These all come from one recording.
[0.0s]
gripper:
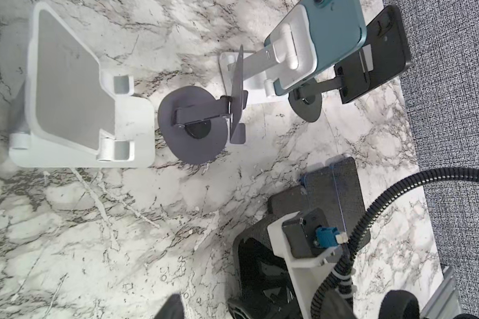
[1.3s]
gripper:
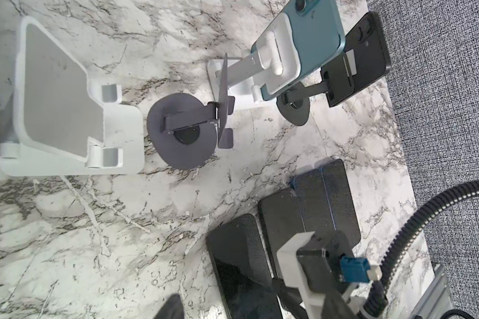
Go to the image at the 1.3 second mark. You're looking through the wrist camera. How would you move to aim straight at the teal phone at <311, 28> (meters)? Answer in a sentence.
Centering the claw on the teal phone at <311, 28> means moving it 0.060m to the right and 0.070m up.
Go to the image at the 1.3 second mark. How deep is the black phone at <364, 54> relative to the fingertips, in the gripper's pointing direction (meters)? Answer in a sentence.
Measured along the approach axis, the fingertips are short of the black phone at <364, 54> by 0.286m.
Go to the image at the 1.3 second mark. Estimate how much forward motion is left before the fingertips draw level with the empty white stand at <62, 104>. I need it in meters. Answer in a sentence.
The approach-axis offset between the TCP and the empty white stand at <62, 104> is 0.100m.
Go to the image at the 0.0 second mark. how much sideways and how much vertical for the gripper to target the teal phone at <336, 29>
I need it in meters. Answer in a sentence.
The in-plane displacement between the gripper axis and the teal phone at <336, 29> amounts to 0.079m to the right and 0.071m up.
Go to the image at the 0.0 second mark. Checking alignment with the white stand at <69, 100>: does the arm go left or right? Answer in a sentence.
To reach the white stand at <69, 100>, the hand has to go left.
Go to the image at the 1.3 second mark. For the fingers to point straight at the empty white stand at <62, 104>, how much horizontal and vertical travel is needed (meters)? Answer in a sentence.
Before approaching the empty white stand at <62, 104>, the arm must first move 0.113m to the left and 0.038m up.
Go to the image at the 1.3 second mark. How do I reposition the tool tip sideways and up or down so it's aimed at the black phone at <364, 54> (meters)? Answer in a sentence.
Pointing the fingers straight at the black phone at <364, 54> calls for a shift of 0.142m to the right and 0.039m up.
